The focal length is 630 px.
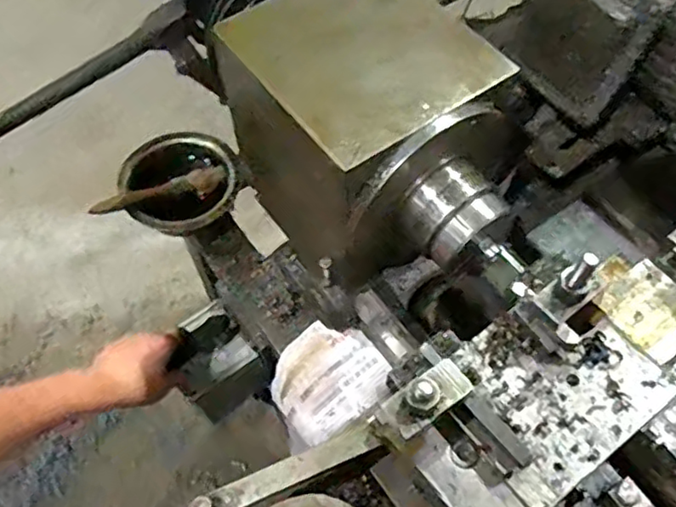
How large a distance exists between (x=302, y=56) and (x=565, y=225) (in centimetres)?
74.2

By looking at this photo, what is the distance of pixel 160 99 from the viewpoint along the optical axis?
74.49 inches

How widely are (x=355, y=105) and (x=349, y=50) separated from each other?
0.052m

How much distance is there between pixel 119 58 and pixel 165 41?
1.78 inches

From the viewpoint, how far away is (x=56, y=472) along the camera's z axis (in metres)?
1.320

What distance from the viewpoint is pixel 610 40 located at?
55.8 cm

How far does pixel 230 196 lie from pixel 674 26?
0.463 meters

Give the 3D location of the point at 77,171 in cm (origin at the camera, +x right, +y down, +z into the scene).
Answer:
(-78.5, -24.8, 189.1)

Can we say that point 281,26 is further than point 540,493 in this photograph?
Yes

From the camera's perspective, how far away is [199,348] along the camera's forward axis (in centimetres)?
69.0

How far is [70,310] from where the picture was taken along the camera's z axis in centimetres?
148.4

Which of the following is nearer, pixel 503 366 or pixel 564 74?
pixel 503 366

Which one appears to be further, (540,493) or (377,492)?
(377,492)

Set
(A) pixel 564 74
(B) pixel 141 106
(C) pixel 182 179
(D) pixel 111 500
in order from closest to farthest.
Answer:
(A) pixel 564 74
(C) pixel 182 179
(D) pixel 111 500
(B) pixel 141 106

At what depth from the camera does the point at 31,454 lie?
130.2 cm

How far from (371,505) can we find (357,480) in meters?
0.019

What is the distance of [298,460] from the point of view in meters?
0.425

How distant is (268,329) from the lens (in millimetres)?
679

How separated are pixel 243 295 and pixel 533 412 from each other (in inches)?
15.17

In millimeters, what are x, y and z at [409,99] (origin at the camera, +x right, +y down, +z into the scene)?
(50, -109, 441)

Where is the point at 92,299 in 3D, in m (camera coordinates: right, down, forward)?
(-0.590, 0.109, 1.505)

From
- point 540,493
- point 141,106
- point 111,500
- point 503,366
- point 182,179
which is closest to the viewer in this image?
point 540,493

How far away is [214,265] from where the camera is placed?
737 mm
